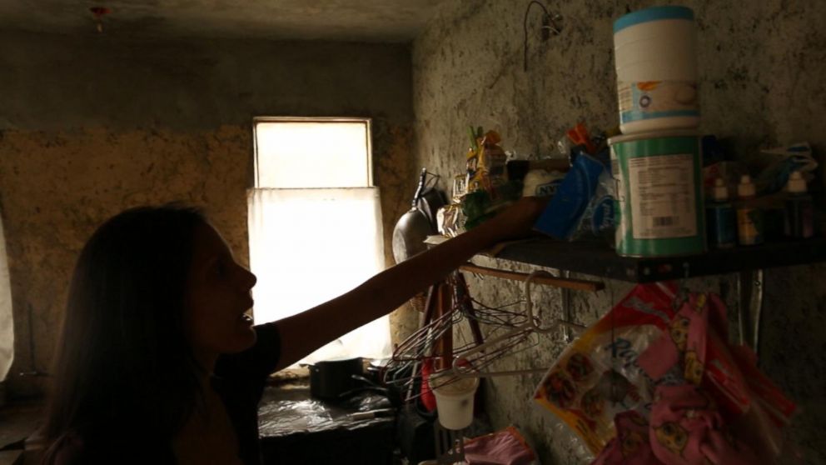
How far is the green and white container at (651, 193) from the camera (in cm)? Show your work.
Opposite edges: (657, 131), (657, 257)
Actual span ≈ 13.5 cm
Span in pixels = 257 - 131 = 126 px
Focal length ≈ 540 px
Depth = focal length × actual span / span in pixels = 540 × 13.5 / 126 = 57.9 cm
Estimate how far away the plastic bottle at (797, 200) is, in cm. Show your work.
Opposite edges: (796, 170), (799, 238)
Actual span ≈ 8.1 cm
Span in pixels = √((799 - 796)² + (238 - 170)²) = 68 px
Depth = focal length × actual span / span in pixels = 540 × 8.1 / 68 = 64.3 cm
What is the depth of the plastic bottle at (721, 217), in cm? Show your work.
Opposite edges: (719, 177), (723, 248)
Actual span ≈ 8.1 cm
Span in pixels = √((723 - 719)² + (248 - 177)²) = 71 px
Depth = focal length × actual span / span in pixels = 540 × 8.1 / 71 = 61.6 cm
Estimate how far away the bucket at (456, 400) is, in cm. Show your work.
Opposite edges: (456, 377), (456, 430)
Actual span ≈ 13.7 cm
Span in pixels = 430 - 377 = 53 px
Depth = focal length × actual span / span in pixels = 540 × 13.7 / 53 = 139.6 cm
